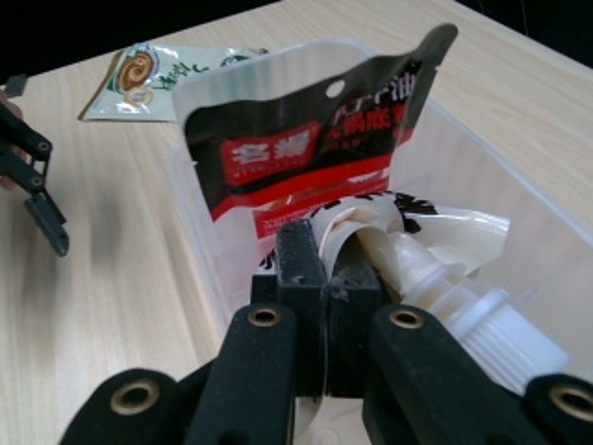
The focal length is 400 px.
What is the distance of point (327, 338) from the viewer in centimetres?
7.7

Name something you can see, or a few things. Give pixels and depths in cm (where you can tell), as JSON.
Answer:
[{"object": "bin", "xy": [584, 269], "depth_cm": 16.2}, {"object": "white pouch", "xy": [399, 243]}, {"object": "white screw cap", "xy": [503, 345]}]

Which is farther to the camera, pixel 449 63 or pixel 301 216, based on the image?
pixel 449 63

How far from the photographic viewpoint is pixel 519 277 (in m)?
0.20

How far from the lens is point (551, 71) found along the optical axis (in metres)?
0.39

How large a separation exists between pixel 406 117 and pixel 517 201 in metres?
0.06

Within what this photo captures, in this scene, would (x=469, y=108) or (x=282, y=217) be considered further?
(x=469, y=108)

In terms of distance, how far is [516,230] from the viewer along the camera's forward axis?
0.19 meters

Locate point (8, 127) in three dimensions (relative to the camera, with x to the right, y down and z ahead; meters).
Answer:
(-0.170, -0.057, 0.227)

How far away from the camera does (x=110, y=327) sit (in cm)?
24.6

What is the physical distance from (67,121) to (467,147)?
1.224 feet

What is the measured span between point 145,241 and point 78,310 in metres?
0.06

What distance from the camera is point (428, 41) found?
0.544ft

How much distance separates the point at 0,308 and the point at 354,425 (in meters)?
0.24

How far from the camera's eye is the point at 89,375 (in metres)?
0.23

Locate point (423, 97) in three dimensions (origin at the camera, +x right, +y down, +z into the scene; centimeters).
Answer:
(5.9, -5.9, 19.3)

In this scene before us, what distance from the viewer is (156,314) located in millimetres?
249

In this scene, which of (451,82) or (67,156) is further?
(451,82)
